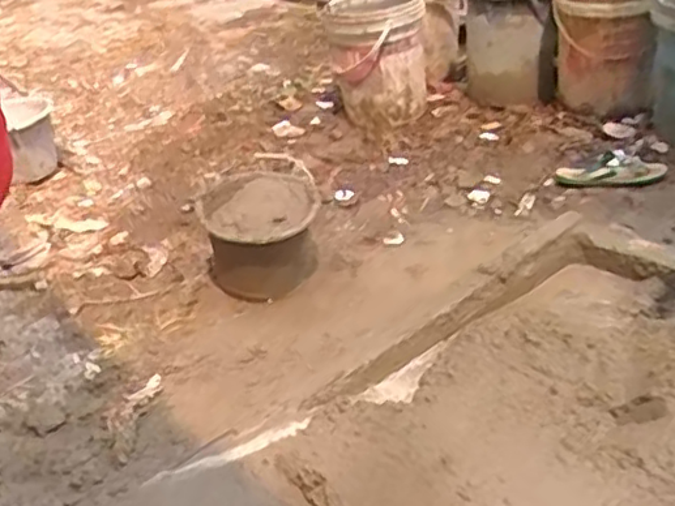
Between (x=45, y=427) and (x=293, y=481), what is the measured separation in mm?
576

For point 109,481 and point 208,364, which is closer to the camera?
point 109,481

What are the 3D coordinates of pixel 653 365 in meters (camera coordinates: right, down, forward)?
(0.464, 0.166, 1.152)

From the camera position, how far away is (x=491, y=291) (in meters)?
1.33

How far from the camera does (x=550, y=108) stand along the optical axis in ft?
7.28

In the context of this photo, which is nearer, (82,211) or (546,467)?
(546,467)

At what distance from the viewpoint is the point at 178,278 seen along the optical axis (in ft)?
5.56

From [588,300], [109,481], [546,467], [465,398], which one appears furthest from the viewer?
[588,300]

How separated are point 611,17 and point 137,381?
1.57 metres

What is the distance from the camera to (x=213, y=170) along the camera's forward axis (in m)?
2.17

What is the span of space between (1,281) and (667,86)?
1.72 meters

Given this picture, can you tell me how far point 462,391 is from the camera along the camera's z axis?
1.07 metres

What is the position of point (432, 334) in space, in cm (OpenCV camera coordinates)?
(15.3, 13.1, 125.1)

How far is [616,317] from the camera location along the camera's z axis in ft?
4.40

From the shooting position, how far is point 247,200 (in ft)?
5.45

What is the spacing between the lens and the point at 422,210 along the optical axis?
182.6 cm

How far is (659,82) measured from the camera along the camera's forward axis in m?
2.09

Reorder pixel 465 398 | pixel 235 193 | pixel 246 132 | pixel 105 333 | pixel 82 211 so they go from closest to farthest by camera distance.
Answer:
pixel 465 398
pixel 105 333
pixel 235 193
pixel 82 211
pixel 246 132

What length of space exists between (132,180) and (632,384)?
1515 millimetres

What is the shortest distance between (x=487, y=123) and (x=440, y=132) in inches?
5.36

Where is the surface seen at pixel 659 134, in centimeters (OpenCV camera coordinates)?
(88.5, -32.4, 215.3)

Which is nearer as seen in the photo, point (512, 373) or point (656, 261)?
point (512, 373)

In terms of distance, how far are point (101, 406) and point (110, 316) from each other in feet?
0.95
